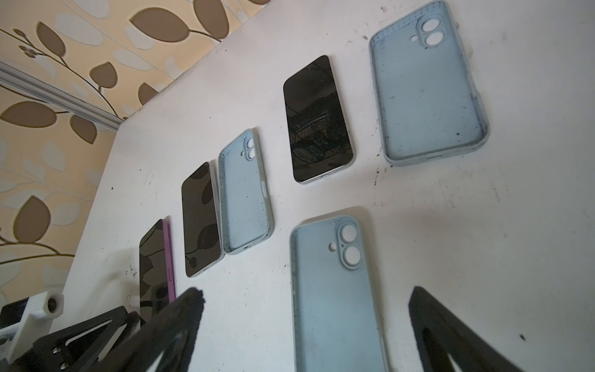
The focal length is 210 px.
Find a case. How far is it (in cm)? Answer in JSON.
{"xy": [332, 306], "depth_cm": 17.7}
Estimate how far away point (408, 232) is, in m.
0.165
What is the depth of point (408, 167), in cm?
17.9
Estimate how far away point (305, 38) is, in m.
0.310
